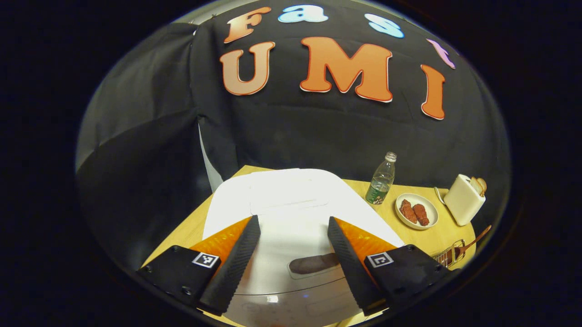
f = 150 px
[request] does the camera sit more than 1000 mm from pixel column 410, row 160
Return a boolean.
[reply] False
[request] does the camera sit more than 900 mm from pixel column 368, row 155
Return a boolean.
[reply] False
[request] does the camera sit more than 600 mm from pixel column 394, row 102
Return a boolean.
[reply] False
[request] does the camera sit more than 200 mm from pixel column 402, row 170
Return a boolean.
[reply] True
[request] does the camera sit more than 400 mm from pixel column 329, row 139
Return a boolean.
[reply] True
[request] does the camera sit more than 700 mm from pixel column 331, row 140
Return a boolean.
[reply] False
